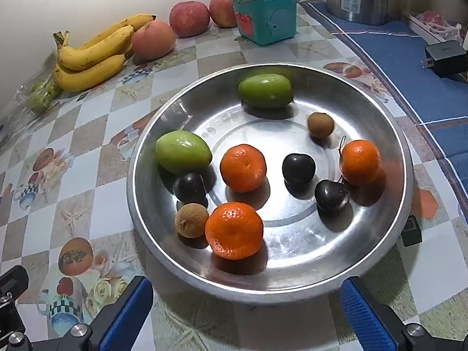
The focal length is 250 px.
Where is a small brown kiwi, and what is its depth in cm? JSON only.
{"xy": [190, 218], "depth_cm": 17.6}
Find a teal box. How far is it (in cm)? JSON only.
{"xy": [267, 19], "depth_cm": 26.2}
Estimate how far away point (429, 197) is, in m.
0.175
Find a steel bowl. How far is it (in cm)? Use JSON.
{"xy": [309, 251], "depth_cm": 17.5}
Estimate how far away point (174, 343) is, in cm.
15.9
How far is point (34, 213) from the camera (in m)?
0.238
